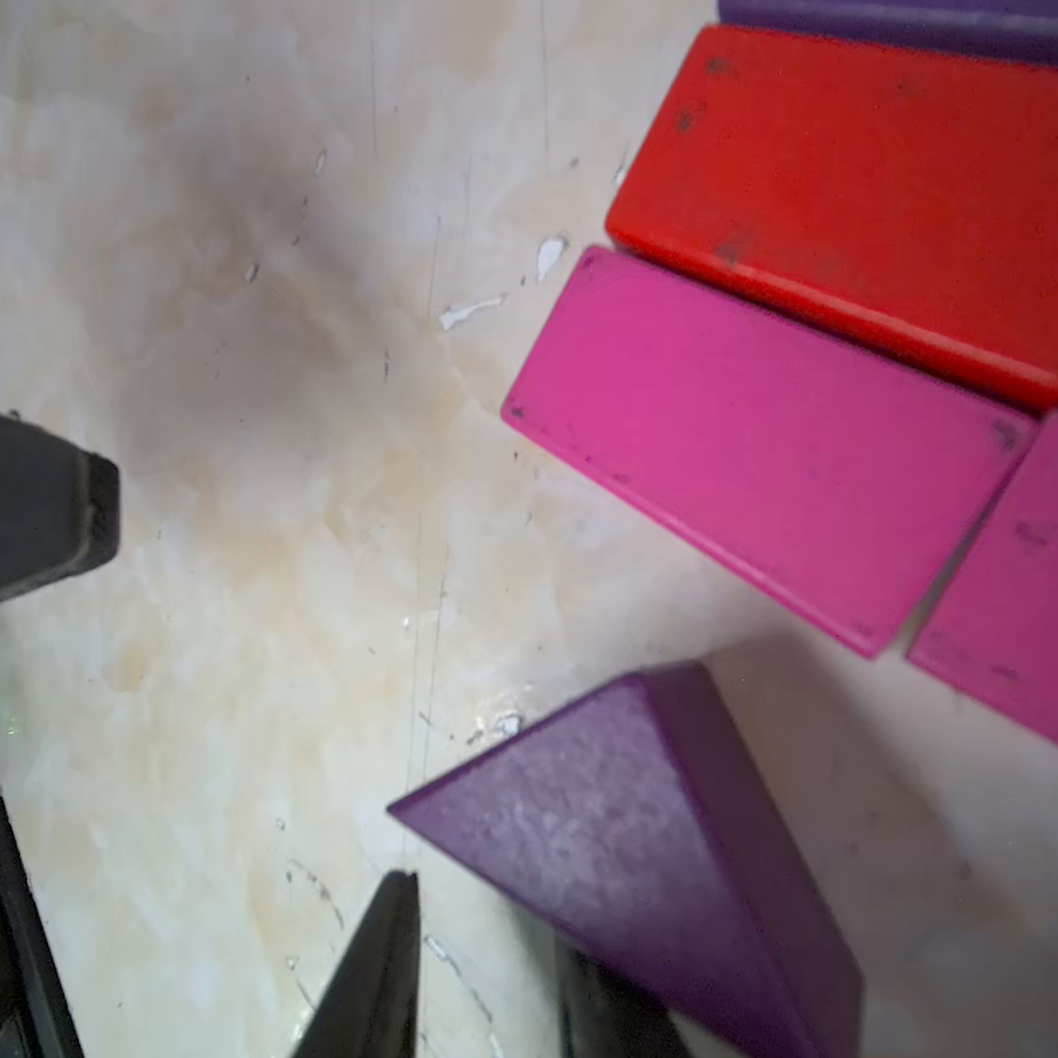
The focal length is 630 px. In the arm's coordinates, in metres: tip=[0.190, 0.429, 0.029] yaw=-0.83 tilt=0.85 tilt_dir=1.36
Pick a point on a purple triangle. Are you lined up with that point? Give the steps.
Purple triangle: pixel (614, 816)
Where the gripper would land if it went straight down: (530, 879)
Error right in the image ≈ 0.027 m
Error up in the image ≈ 0.018 m
Image right, in the arm's axes = (cos(yaw), sin(yaw)) = (cos(-0.83), sin(-0.83)) = (0.675, -0.738)
Image up, in the arm's axes = (-sin(yaw), cos(yaw)) = (0.738, 0.675)
Move = error right × image right + error up × image up = 0.027 × (0.675, -0.738) + 0.018 × (0.738, 0.675) = (0.032, -0.008) m
Goal = tip + move = (0.190, 0.429) + (0.032, -0.008) = (0.222, 0.421) m
Length of the move = √(0.032² + (-0.008)²) = 0.033 m
Lined up (within 0.02 m)? 0.033 ≥ 0.02, so no
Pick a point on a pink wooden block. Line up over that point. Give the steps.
Pink wooden block: pixel (820, 467)
Where the gripper would land if it went straight down: (530, 879)
Error right in the image ≈ 0.049 m
Error up in the image ≈ 0.055 m
Image right, in the arm's axes = (cos(yaw), sin(yaw)) = (cos(-0.83), sin(-0.83)) = (0.675, -0.738)
Image up, in the arm's axes = (-sin(yaw), cos(yaw)) = (0.738, 0.675)
Move = error right × image right + error up × image up = 0.049 × (0.675, -0.738) + 0.055 × (0.738, 0.675) = (0.074, 0.001) m
Goal = tip + move = (0.190, 0.429) + (0.074, 0.001) = (0.264, 0.430) m
Length of the move = √(0.074² + 0.001²) = 0.074 m
Lined up before moving (within 0.02 m)? 0.074 ≥ 0.02, so no
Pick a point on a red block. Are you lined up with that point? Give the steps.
Red block: pixel (952, 205)
Where the gripper would land if it went straight down: (530, 879)
Error right in the image ≈ 0.065 m
Error up in the image ≈ 0.081 m
Image right, in the arm's axes = (cos(yaw), sin(yaw)) = (cos(-0.83), sin(-0.83)) = (0.675, -0.738)
Image up, in the arm's axes = (-sin(yaw), cos(yaw)) = (0.738, 0.675)
Move = error right × image right + error up × image up = 0.065 × (0.675, -0.738) + 0.081 × (0.738, 0.675) = (0.104, 0.007) m
Goal = tip + move = (0.190, 0.429) + (0.104, 0.007) = (0.294, 0.436) m
Length of the move = √(0.104² + 0.007²) = 0.104 m
Lined up (within 0.02 m)? 0.104 ≥ 0.02, so no
